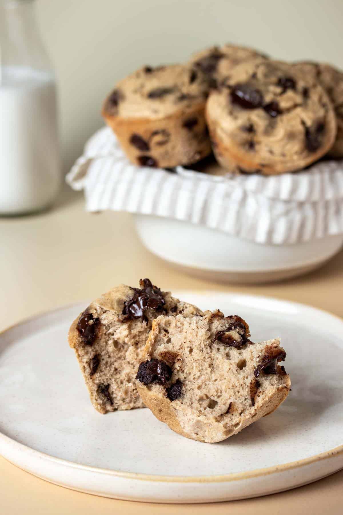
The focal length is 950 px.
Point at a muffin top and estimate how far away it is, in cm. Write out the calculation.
Pixel: (273, 113)
Edges: (214, 90), (333, 139)
Apparent size = √((333 − 214)² + (139 − 90)²) = 129 px
Physical size ≈ 7.6 cm
Distance from the camera = focal length × physical size ÷ apparent size = 950 × 7.6 ÷ 129 = 56.0 cm
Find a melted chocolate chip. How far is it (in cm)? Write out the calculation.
Pixel: (143, 299)
Edges: (123, 314), (158, 288)
Apparent size = √((158 − 123)² + (314 − 288)²) = 44 px
Physical size ≈ 2.1 cm
Distance from the camera = focal length × physical size ÷ apparent size = 950 × 2.1 ÷ 44 = 45.3 cm
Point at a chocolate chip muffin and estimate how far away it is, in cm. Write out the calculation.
Pixel: (210, 375)
Edges: (141, 364), (289, 388)
Apparent size = √((289 − 141)² + (388 − 364)²) = 150 px
Physical size ≈ 6.7 cm
Distance from the camera = focal length × physical size ÷ apparent size = 950 × 6.7 ÷ 150 = 42.4 cm
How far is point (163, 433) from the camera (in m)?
0.42
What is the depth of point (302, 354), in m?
0.49
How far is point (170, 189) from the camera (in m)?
0.57
